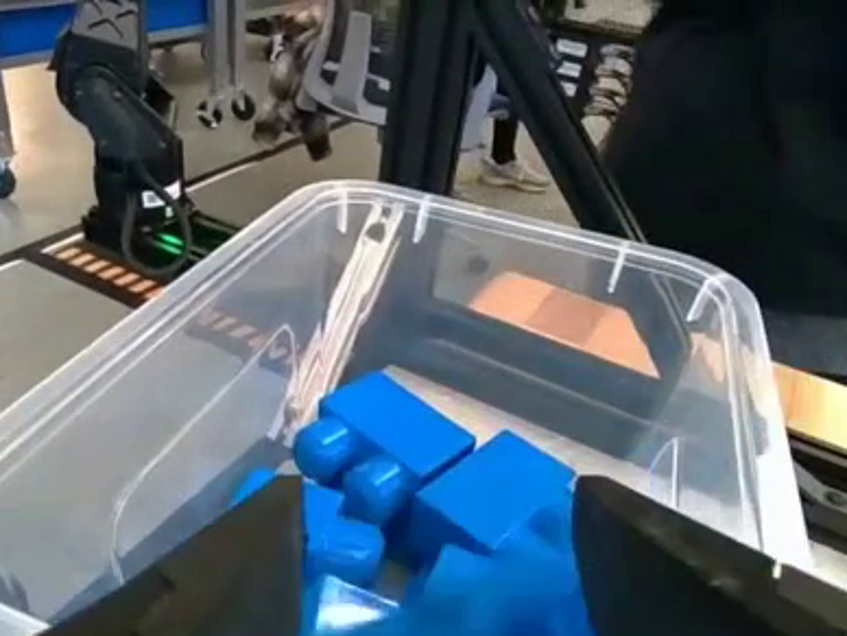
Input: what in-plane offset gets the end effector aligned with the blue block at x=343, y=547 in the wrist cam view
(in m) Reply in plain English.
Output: 0.020 m to the left and 0.091 m down, then it's aligned.
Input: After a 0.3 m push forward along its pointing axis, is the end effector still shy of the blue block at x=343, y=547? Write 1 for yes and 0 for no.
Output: 0
